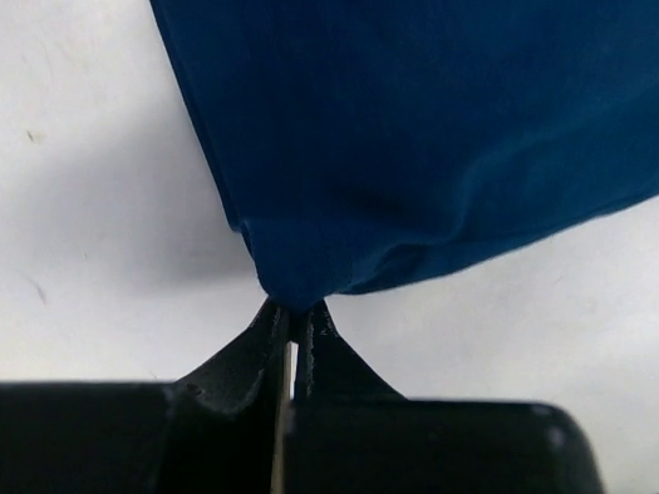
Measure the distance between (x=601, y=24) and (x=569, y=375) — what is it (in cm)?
14.6

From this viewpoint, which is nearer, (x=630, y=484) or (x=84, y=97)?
(x=84, y=97)

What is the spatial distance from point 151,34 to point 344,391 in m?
0.102

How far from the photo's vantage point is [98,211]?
0.145 m

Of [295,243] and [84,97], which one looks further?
[295,243]

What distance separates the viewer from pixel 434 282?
17.9 cm

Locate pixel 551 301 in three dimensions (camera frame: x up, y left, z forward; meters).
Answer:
(-0.021, -0.087, 0.192)

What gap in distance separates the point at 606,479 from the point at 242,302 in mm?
228

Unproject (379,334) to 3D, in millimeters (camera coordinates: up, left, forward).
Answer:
(-33, -19, 187)

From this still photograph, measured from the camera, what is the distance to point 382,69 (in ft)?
0.449

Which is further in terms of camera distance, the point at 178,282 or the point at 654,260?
the point at 654,260

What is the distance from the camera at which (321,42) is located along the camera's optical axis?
13.1cm

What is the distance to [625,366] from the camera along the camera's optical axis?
0.219 meters

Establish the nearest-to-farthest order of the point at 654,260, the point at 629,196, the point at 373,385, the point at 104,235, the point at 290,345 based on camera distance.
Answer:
the point at 373,385 < the point at 290,345 < the point at 104,235 < the point at 629,196 < the point at 654,260

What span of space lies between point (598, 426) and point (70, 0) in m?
0.272

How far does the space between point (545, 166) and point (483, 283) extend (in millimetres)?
48

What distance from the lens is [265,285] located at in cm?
14.5

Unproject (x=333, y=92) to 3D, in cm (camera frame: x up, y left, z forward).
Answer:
(4.4, -0.1, 13.8)

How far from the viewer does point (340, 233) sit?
0.156m

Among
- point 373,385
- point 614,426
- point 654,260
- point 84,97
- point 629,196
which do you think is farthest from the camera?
point 614,426

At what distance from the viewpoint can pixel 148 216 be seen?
0.487 feet

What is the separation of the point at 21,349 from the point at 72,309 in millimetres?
25

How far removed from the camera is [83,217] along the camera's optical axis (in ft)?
0.477
